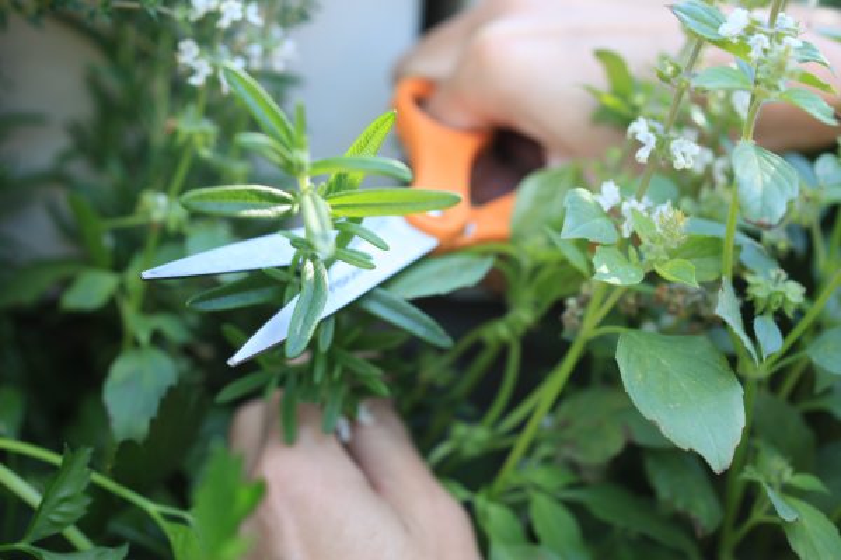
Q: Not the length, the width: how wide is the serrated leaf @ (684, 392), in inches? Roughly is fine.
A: 1 inch
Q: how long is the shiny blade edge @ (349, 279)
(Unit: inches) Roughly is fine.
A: 3 inches
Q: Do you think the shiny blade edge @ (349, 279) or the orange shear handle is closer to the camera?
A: the shiny blade edge
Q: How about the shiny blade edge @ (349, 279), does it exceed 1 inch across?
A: no
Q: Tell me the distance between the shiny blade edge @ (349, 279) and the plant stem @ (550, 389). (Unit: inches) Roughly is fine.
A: 3 inches
